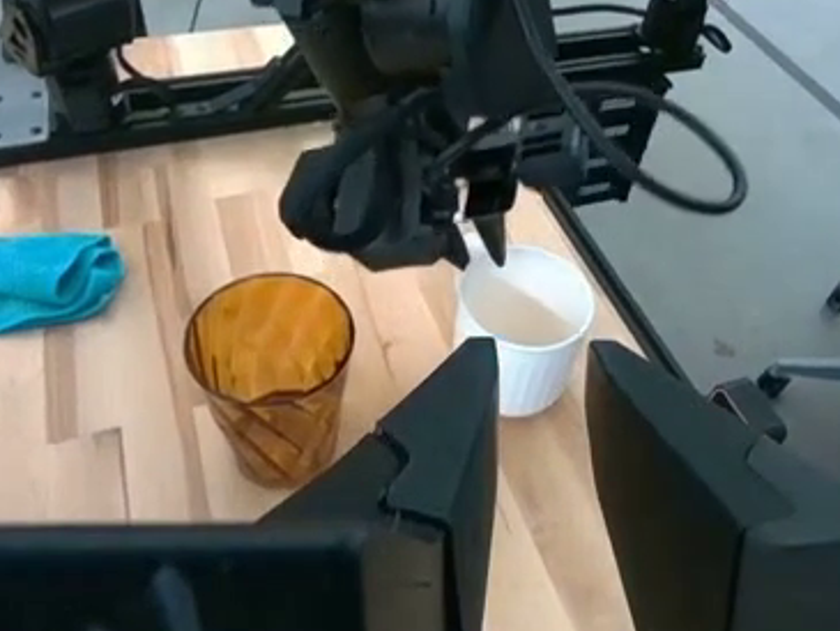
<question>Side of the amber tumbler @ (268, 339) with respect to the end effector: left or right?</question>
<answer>Left for the amber tumbler @ (268, 339).</answer>
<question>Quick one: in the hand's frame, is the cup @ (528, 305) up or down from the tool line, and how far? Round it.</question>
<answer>Shift 0.16 m down.</answer>
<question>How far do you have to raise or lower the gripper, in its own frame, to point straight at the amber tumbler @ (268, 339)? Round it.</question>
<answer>It's 0.16 m down in the gripper's frame.</answer>
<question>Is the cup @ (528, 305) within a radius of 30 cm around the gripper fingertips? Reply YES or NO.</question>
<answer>NO</answer>
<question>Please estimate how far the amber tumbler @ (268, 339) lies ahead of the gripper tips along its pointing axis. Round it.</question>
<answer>About 0.31 m, forward only.</answer>
